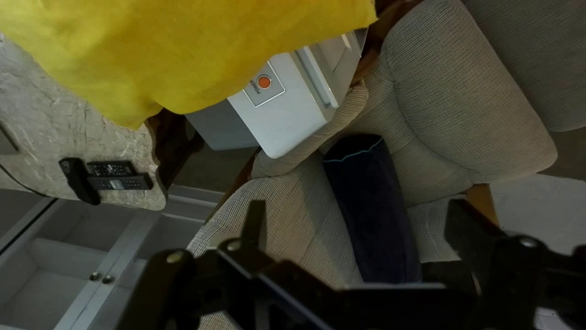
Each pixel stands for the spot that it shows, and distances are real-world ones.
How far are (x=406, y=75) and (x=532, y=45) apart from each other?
29.2 cm

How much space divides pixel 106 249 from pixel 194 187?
496 mm

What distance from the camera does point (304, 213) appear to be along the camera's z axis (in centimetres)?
90.7

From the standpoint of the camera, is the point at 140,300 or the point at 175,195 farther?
the point at 175,195

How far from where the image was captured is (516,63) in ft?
2.612

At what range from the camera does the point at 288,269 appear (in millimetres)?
95

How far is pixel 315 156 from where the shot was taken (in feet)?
3.089

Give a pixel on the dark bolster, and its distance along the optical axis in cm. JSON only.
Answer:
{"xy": [370, 211], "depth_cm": 84.9}

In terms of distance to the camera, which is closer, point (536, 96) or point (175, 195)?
point (536, 96)

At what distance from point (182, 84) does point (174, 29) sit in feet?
0.208

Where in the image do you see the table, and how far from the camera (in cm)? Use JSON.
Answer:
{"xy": [55, 123], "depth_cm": 88.0}

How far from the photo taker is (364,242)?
88.5cm

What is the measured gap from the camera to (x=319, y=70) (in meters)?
0.430

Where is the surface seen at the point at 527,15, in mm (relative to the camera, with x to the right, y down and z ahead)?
(505, -331, 731)

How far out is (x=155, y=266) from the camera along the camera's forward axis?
10.4cm

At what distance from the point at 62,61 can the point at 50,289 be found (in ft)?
5.304

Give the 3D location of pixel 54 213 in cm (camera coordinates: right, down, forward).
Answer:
(-110.1, 21.0, 153.9)

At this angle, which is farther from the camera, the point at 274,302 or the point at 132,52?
the point at 132,52

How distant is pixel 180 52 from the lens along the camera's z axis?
29.0 centimetres
